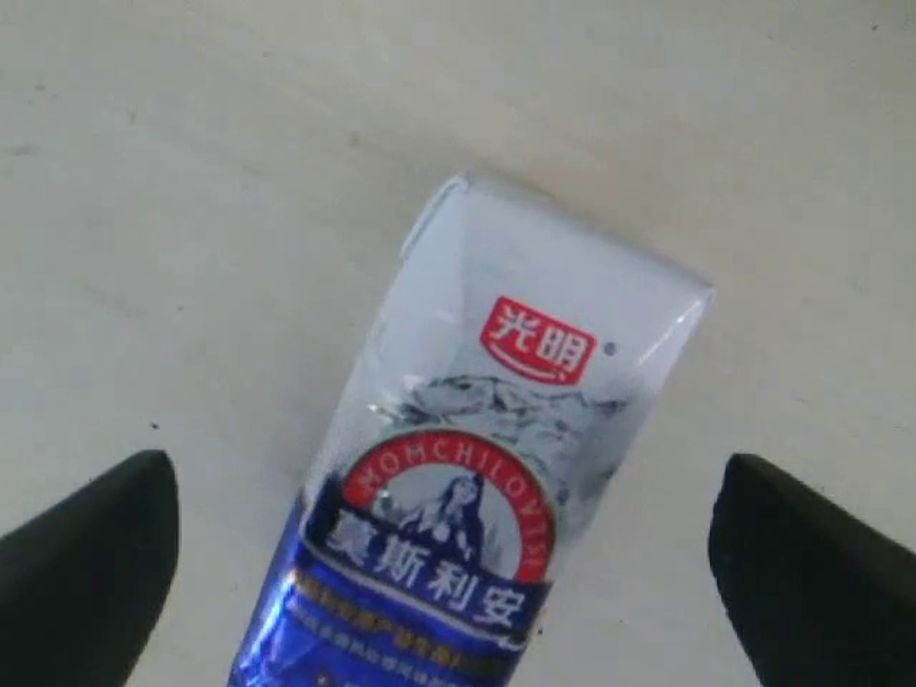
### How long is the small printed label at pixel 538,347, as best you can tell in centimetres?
1.7 centimeters.

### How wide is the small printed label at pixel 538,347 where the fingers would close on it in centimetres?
1.0 centimeters.

